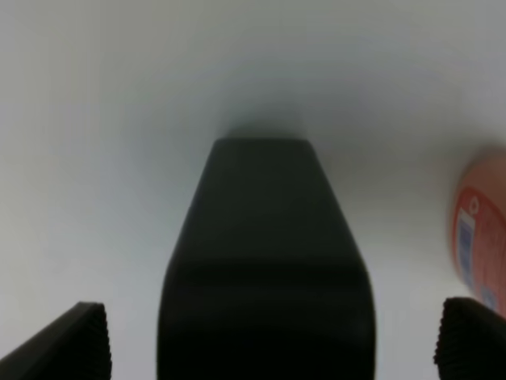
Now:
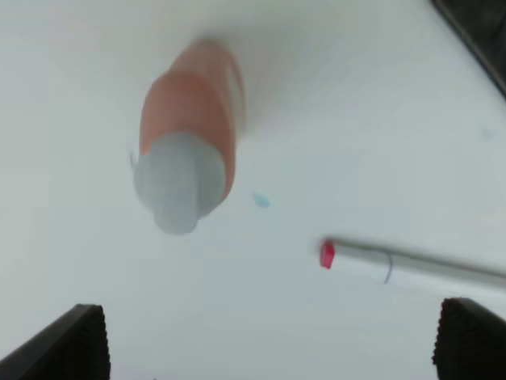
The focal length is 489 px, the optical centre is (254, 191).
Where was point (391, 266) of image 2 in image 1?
out of view
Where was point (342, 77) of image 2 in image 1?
out of view
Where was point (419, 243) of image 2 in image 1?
out of view
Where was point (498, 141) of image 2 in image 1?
out of view
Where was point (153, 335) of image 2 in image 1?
out of view
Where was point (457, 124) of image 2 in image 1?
out of view
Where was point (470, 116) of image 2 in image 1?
out of view
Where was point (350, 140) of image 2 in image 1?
out of view
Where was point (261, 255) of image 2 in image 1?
out of view
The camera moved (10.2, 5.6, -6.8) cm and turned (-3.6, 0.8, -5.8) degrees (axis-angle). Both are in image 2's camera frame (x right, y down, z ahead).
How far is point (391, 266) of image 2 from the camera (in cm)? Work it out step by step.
Same point in image 1: out of view, so can't triangulate
Estimated depth ≈ 29.9 cm
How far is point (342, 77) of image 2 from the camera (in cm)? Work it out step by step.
Same point in image 1: out of view, so can't triangulate
Estimated depth ≈ 25.8 cm
